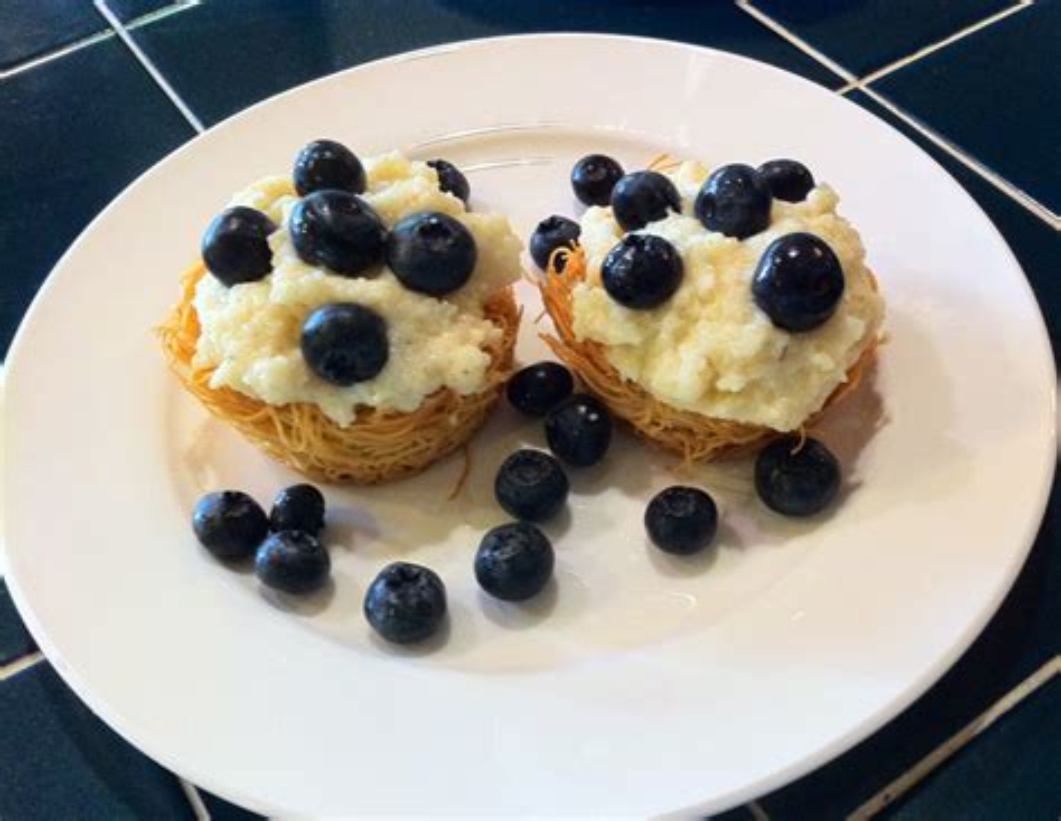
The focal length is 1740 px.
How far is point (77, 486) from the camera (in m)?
0.330
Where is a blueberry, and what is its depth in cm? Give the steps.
Position in the image: (797, 282)
Edge pixels: (793, 332), (802, 233)
Span in pixels = sqrt((802 - 793)^2 + (332 - 233)^2) = 99 px
Actual span ≈ 1.7 cm
Depth = focal length * actual span / span in pixels = 1740 * 1.7 / 99 = 29.9 cm
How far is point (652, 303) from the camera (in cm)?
31.6
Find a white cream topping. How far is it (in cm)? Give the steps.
Position in the image: (410, 316)
Edge pixels: (198, 345), (518, 269)
Span in pixels = sqrt((518 - 198)^2 + (345 - 269)^2) = 329 px
Actual span ≈ 6.0 cm
Depth = focal length * actual span / span in pixels = 1740 * 6.0 / 329 = 31.7 cm
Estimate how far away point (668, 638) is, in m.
0.306
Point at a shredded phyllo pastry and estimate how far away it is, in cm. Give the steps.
Position in the image: (370, 426)
Edge pixels: (177, 376), (482, 421)
Span in pixels = sqrt((482 - 177)^2 + (421 - 376)^2) = 308 px
Actual span ≈ 5.8 cm
Depth = focal length * actual span / span in pixels = 1740 * 5.8 / 308 = 32.8 cm
